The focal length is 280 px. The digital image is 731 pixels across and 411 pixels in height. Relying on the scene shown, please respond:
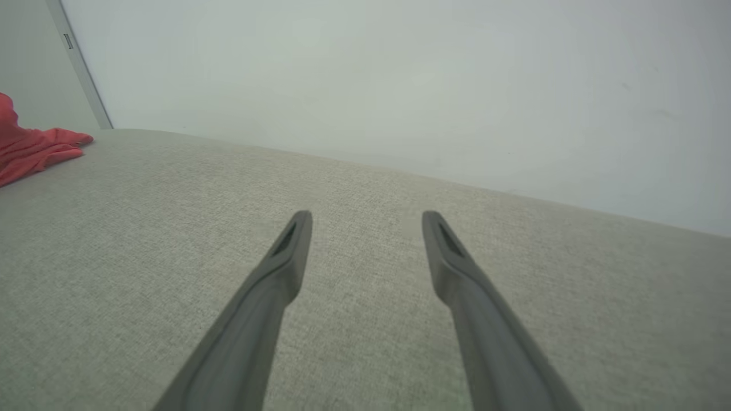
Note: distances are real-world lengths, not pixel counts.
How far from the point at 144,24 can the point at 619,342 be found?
92.3 centimetres

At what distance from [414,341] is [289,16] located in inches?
21.24

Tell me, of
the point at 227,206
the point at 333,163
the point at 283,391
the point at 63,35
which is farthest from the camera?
the point at 63,35

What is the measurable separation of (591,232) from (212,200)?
0.329 meters

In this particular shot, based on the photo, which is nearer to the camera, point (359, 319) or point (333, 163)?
point (359, 319)

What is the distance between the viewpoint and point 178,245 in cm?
19.5

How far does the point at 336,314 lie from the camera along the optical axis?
150 millimetres

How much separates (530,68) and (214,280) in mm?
456

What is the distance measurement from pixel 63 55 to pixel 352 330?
108.4cm

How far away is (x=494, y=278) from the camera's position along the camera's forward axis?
17.5cm

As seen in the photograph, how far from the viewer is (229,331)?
0.205 ft

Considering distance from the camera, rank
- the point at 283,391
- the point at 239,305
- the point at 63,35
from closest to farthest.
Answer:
the point at 239,305 → the point at 283,391 → the point at 63,35

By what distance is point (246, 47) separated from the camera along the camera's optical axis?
534 millimetres

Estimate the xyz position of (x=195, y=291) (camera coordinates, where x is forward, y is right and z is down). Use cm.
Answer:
(16.2, -10.1, 5.3)

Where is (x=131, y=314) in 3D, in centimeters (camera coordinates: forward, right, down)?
(14.8, -12.9, 6.2)

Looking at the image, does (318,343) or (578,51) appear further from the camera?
(578,51)

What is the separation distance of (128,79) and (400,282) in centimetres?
93.2

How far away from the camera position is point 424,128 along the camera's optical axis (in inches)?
18.89

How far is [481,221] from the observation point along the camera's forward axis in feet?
0.761

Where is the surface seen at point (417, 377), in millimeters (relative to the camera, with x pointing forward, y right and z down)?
(123, 23, 79)

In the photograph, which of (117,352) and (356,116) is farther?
(356,116)

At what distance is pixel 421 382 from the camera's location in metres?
0.121

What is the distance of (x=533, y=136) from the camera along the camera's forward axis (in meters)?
0.424
